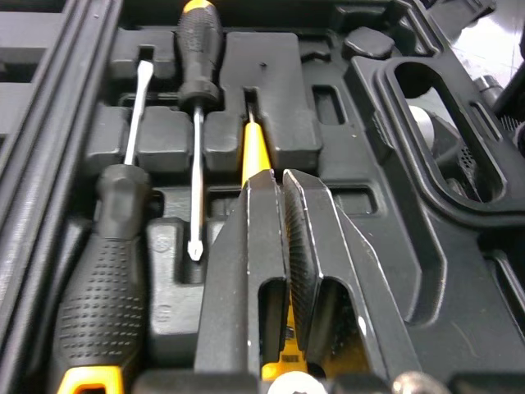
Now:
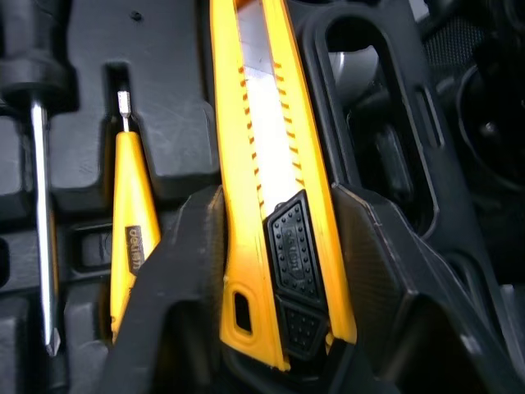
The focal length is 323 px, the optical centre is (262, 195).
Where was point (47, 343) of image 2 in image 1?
[193, 251]
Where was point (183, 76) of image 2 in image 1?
[293, 95]
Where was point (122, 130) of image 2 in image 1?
[249, 127]
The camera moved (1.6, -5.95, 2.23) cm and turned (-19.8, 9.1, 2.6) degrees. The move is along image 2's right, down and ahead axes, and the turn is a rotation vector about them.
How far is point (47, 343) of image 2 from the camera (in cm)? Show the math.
In image 1: (193, 251)
Lens distortion: small
Corrected for the turn = (193, 251) rotated by (19.8, -9.1, -2.6) degrees = (137, 143)
Parallax in y = 143 - 343 = -200 px
Pixels from centre = 143 - 195 = -52 px
Depth = (focal length * move down - pixels from centre * move ahead) / parallax = (323 * (-5.95) - (-52) * 2.23) / (-200) = (-1921.85 - (-115.96)) / (-200) = -1805.89 / (-200) = 9.0 cm
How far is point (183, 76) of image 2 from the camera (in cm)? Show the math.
In image 1: (293, 95)
Lens distortion: small
Corrected for the turn = (293, 95) rotated by (19.8, -9.1, -2.6) degrees = (234, -49)
Parallax in y = -49 - 76 = -125 px
Pixels from centre = -49 - 195 = -244 px
Depth = (focal length * move down - pixels from centre * move ahead) / parallax = (323 * (-5.95) - (-244) * 2.23) / (-125) = (-1921.85 - (-544.12)) / (-125) = -1377.73 / (-125) = 11.0 cm
